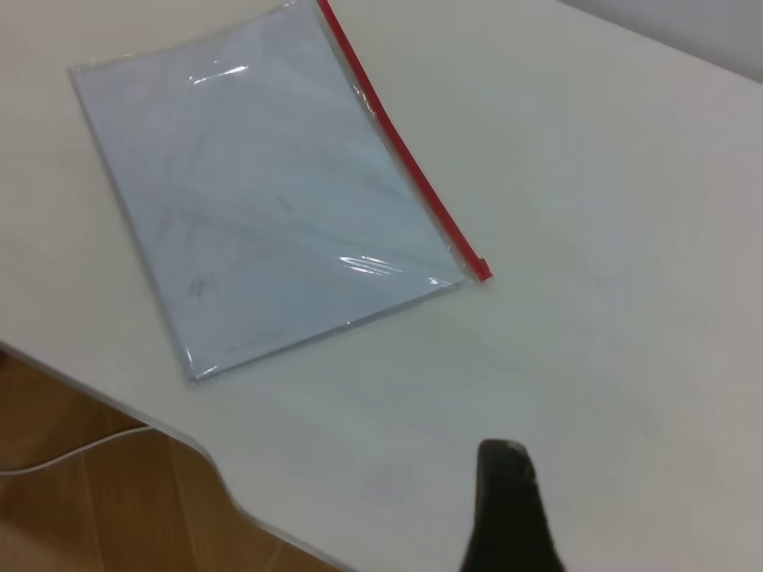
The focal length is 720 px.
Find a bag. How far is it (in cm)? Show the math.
Position in the image: (264, 203)
Opposite edges: (132, 232), (395, 129)
Size in the image = √((395 − 132)² + (232 − 129)²) = 282 px
Physical size ≈ 23.2 cm
Depth = focal length × physical size ÷ size in the image = 720 × 23.2 ÷ 282 = 59.2 cm
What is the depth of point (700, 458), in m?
0.499
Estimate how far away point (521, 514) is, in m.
0.099
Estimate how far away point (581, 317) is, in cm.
54.6
